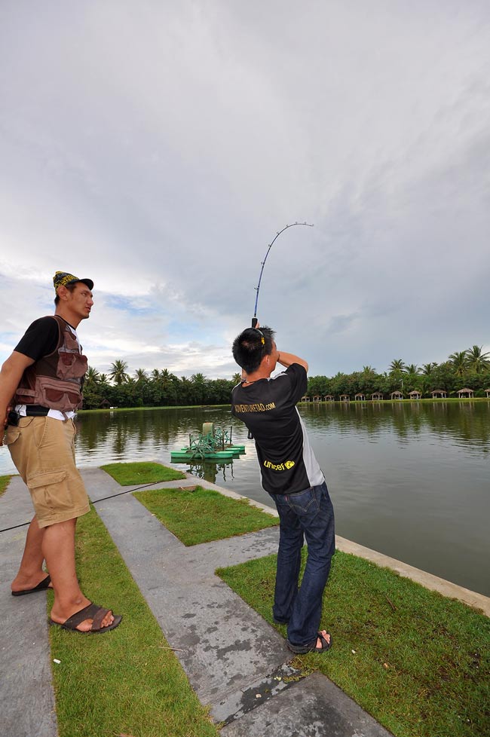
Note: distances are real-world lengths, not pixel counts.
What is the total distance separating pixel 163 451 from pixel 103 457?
10.3 ft

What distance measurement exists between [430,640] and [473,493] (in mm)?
9370

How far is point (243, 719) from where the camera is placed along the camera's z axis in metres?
1.96

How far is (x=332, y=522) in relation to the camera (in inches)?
99.6

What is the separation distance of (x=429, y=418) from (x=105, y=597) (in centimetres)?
3862

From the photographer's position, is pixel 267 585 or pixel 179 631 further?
pixel 267 585

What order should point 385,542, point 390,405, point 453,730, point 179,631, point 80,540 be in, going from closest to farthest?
point 453,730, point 179,631, point 80,540, point 385,542, point 390,405

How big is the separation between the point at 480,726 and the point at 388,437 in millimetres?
22750

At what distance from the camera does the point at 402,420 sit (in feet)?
114

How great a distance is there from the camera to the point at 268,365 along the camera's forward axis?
2.64 meters

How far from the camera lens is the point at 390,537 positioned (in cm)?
709

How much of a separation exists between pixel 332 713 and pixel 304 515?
3.42 feet

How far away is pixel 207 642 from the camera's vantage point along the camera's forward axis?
2598 mm

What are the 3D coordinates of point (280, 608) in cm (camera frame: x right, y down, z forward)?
(28, 191, 276)

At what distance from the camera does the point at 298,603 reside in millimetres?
2451

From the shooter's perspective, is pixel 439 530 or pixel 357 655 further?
pixel 439 530

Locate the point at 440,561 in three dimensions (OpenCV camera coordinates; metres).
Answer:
(3.41, 3.36, 6.05)

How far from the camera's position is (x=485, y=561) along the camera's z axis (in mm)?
6039

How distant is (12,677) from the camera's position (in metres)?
2.30

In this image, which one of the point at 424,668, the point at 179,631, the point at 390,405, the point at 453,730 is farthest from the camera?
the point at 390,405

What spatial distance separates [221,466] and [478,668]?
13.4 meters

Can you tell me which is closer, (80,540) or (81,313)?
(81,313)

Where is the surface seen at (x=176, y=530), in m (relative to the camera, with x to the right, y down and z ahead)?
(-0.97, 2.31, 4.96)
